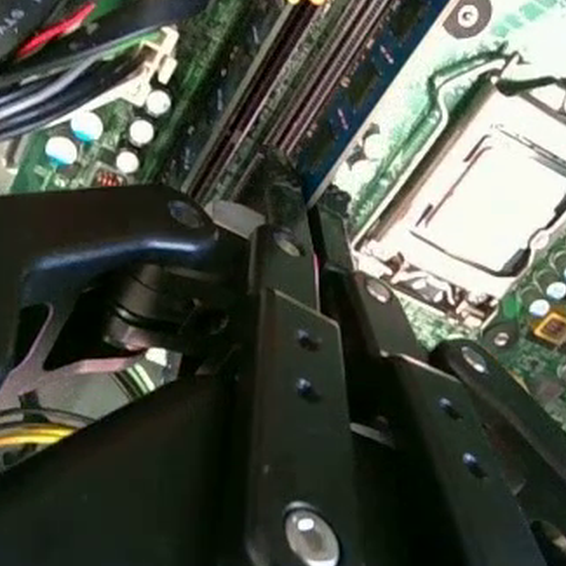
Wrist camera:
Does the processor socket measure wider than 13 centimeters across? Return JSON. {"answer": false}
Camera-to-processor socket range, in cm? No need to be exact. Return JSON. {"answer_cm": 18}
